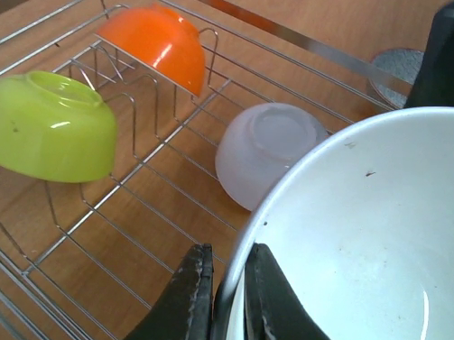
Input: Which is farther from the robot gripper's fingertips: the white bowl located at (270, 135), or the rack located at (68, 263)?
A. the rack
B. the white bowl
Output: A
Input: As seen in the frame, on which horizontal side of the fingertips is the lime-yellow bowl located at (41, 124)?
A. left
B. right
Output: A
Input: Using the rack located at (68, 263) as the origin, is the lime-yellow bowl located at (41, 124) up or down along the image's vertical axis?
A. down
B. up
Output: B
Input: Does a forward move of 10 inches leave the gripper's fingertips short of the lime-yellow bowl located at (41, 124)?
A. No
B. Yes
Output: A
